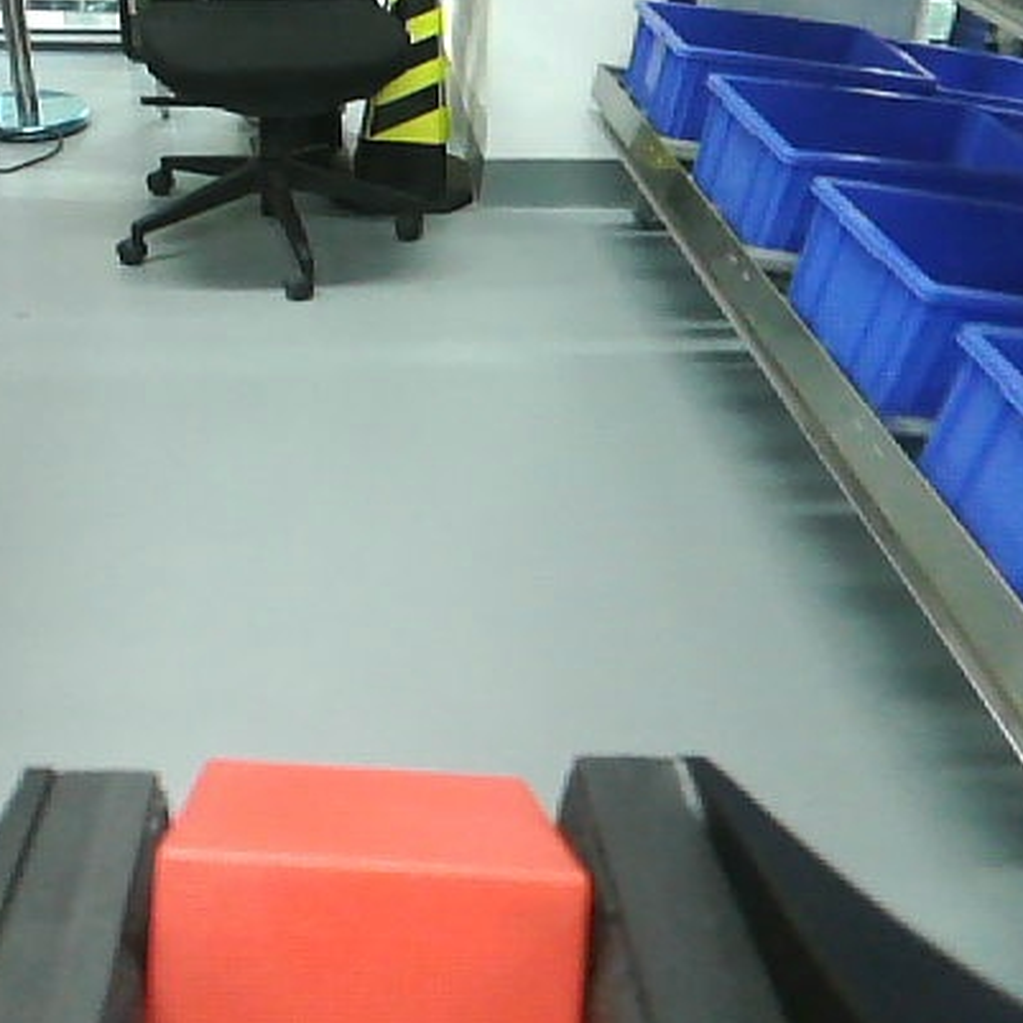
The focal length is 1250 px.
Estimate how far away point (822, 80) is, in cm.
216.9
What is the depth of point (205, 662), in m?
1.603
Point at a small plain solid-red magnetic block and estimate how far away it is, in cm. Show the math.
Location: (368, 929)
Opposite edges: (151, 958), (582, 964)
Size in pixels = sqrt((582 - 151)^2 + (964 - 958)^2) = 431 px
Physical size: about 3.3 cm
Distance from the camera = focal length * physical size / size in pixels = 1250 * 3.3 / 431 = 9.6 cm
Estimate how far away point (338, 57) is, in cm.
227.4
